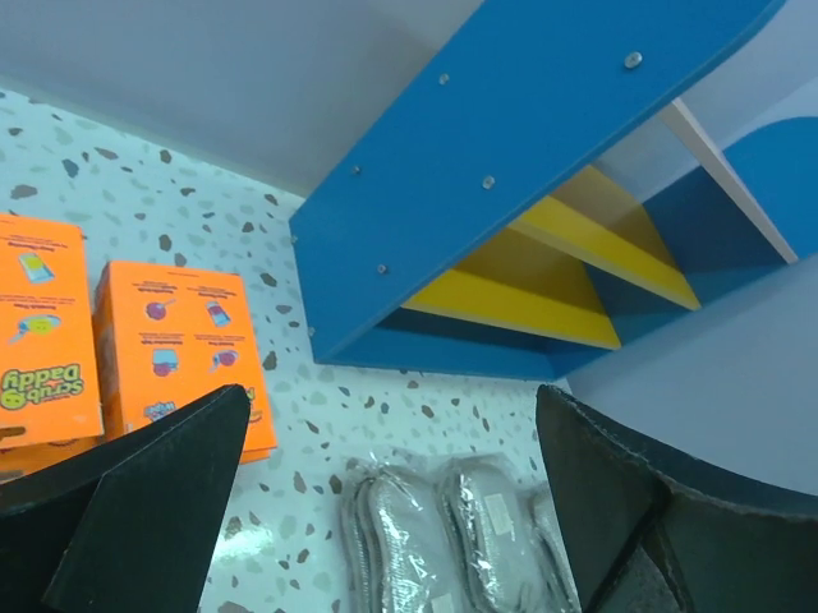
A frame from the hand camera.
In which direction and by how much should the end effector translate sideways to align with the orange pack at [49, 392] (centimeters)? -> left: 20.5
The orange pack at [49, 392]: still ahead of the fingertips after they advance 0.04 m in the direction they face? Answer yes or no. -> Yes
